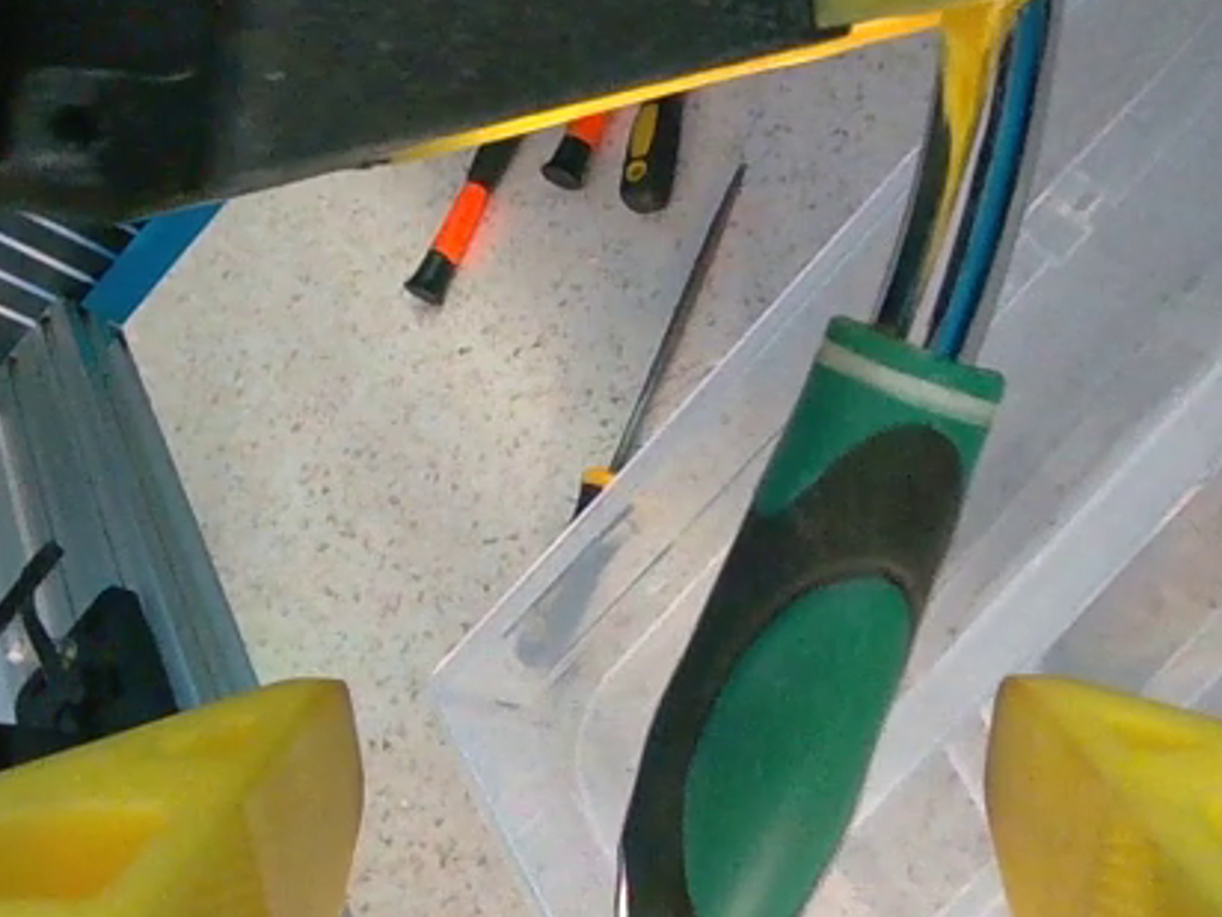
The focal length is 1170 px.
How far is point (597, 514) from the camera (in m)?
0.201
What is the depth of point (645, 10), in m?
0.065
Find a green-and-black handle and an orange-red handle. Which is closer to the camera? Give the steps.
Green-and-black handle: at (784, 710), depth: about 9.2 cm
Orange-red handle: at (458, 232), depth: about 44.7 cm
Depths: 9.2 < 44.7
Closer: green-and-black handle
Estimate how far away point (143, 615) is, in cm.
46.1
